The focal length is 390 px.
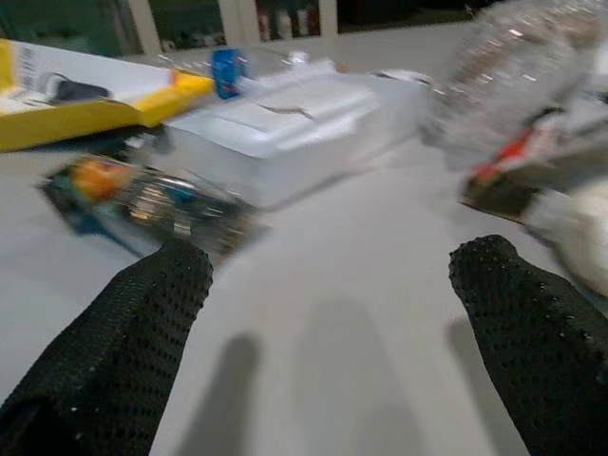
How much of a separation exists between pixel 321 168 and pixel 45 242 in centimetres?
15.3

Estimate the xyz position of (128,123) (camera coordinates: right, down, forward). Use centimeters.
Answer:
(-13.6, -7.9, 29.9)

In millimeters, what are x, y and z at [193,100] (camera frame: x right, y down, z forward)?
(-98, -109, 338)

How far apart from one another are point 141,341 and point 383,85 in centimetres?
25.1

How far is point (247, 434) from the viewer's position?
11.0 centimetres

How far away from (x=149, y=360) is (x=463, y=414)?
8.8cm

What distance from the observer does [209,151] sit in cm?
22.2

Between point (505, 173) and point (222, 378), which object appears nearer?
point (222, 378)

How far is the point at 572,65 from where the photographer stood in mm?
233

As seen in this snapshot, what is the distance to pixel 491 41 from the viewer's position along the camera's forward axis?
0.23 m

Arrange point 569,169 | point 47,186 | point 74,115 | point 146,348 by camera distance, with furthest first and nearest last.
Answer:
point 74,115, point 47,186, point 569,169, point 146,348

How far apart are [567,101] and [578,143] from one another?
0.321 feet

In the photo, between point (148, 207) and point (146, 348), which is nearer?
point (146, 348)

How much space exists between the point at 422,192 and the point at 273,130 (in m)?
0.09

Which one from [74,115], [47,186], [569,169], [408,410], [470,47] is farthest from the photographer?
[74,115]

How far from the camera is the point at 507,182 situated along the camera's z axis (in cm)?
17.6

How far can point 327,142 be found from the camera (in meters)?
0.23

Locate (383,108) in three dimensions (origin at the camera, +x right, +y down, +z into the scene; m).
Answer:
(0.052, -0.077, 0.256)

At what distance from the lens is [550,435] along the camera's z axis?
2.60 inches

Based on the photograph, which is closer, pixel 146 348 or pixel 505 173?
pixel 146 348

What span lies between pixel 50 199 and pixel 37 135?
160mm

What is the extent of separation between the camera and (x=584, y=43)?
23.2 cm

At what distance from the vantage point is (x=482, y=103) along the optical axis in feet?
0.73
